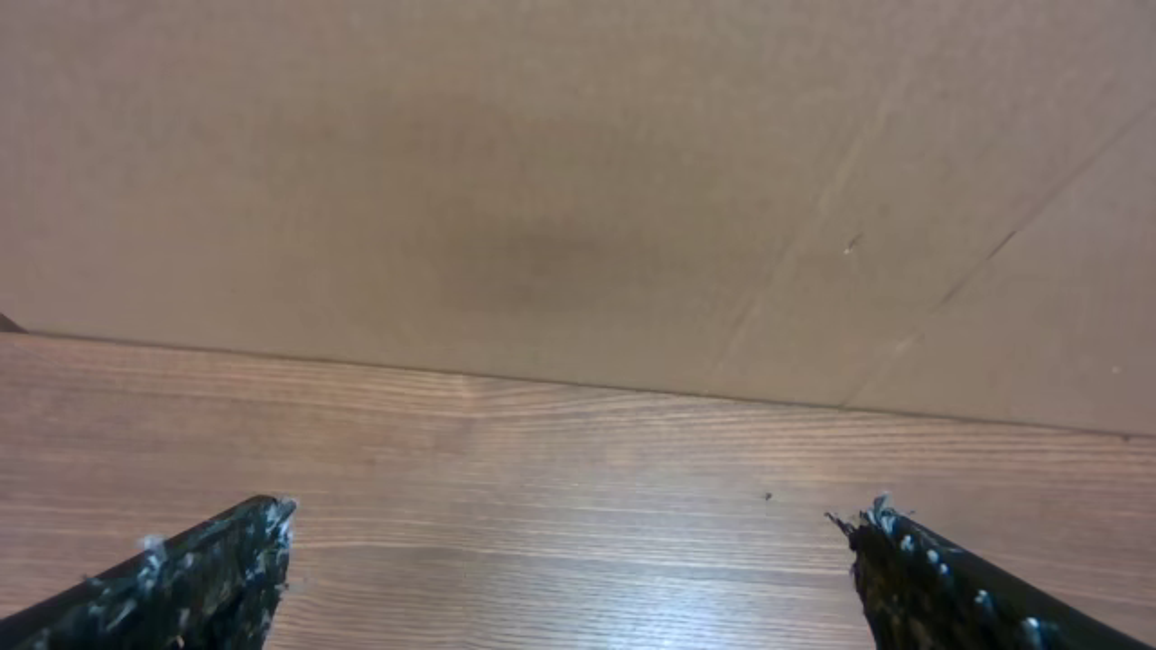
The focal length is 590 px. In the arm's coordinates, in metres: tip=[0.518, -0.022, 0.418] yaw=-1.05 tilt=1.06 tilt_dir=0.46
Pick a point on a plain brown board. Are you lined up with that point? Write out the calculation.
Plain brown board: pixel (548, 190)
Where the gripper would land if lowered vertically: below the image
Offset right in the image ≈ -0.004 m
Offset up in the image ≈ 0.263 m
Image right, in the arm's axes = (cos(yaw), sin(yaw)) = (cos(-1.05), sin(-1.05)) = (0.498, -0.867)
Image up, in the arm's axes = (-sin(yaw), cos(yaw)) = (0.867, 0.498)
Move = offset right · image right + offset up · image up = -0.004 · (0.498, -0.867) + 0.263 · (0.867, 0.498) = (0.226, 0.134) m
Target = tip + move = (0.518, -0.022) + (0.226, 0.134) = (0.744, 0.112) m
Length of the move = √(0.226² + 0.134²) = 0.263 m
Lined up (within 0.02 m)? 0.263 ≥ 0.02, so no
